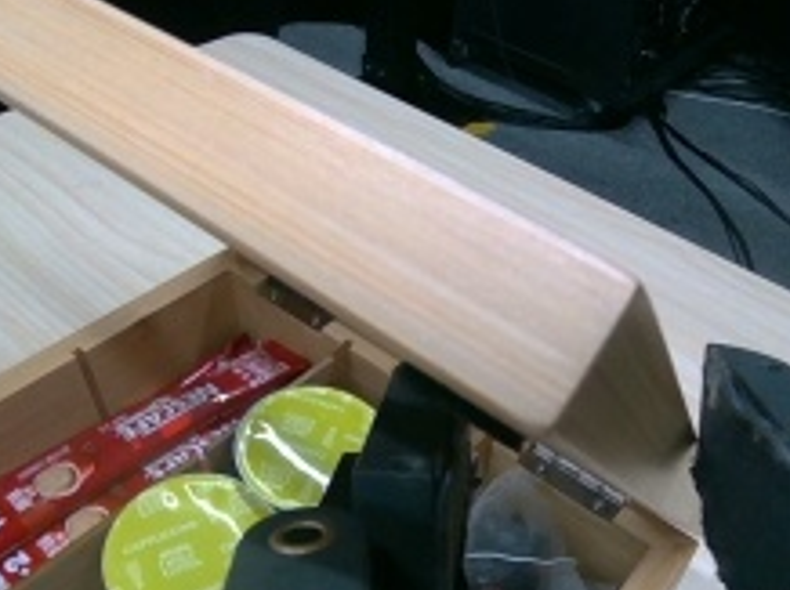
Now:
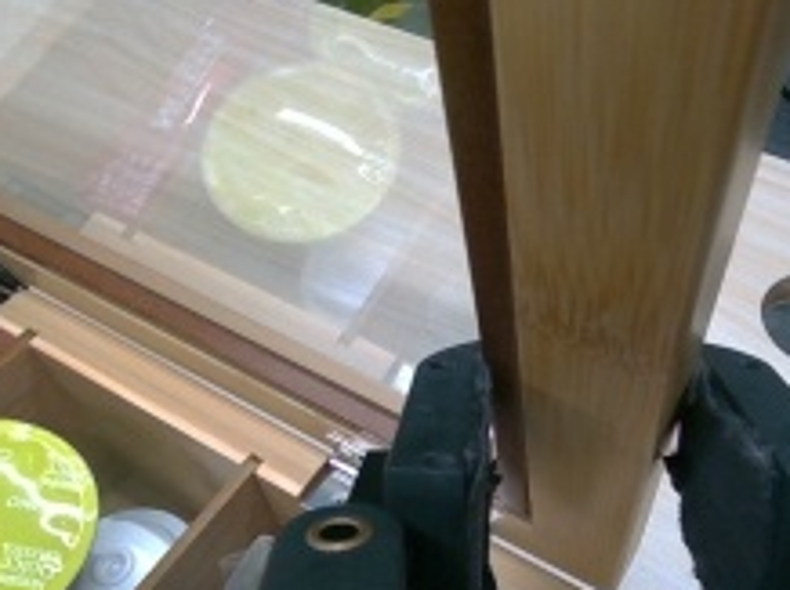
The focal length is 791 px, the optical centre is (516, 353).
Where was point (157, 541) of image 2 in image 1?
hidden
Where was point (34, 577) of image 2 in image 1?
hidden
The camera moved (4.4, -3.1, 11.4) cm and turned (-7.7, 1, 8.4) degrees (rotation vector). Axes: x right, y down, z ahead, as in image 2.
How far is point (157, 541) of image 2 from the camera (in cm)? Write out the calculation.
Match in image 1: hidden, so can't triangulate
Estimated depth ≈ 19.3 cm
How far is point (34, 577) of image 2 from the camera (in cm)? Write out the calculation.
Match in image 1: hidden, so can't triangulate
Estimated depth ≈ 15.7 cm
